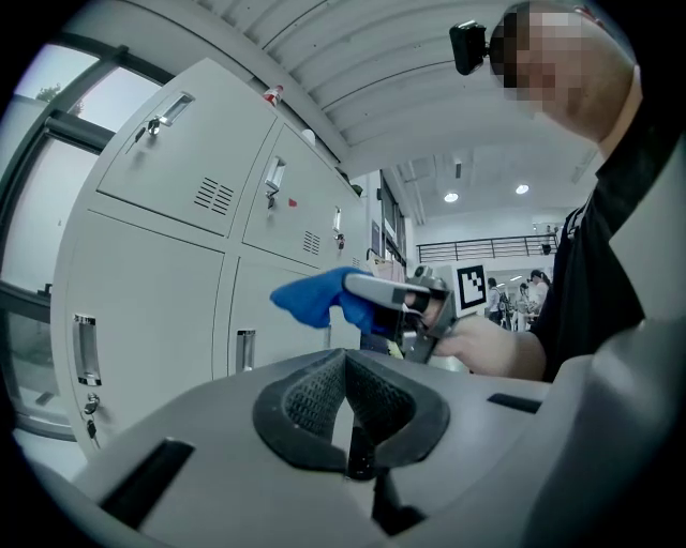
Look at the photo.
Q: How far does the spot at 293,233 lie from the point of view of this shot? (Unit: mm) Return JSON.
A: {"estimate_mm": 426}
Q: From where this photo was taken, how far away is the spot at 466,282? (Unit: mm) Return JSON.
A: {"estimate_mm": 168}
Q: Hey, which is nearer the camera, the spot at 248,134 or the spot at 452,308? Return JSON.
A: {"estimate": "spot at 452,308"}
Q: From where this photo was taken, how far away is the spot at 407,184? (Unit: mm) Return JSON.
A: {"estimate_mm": 4468}
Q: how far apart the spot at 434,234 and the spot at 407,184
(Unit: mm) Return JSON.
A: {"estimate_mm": 2069}
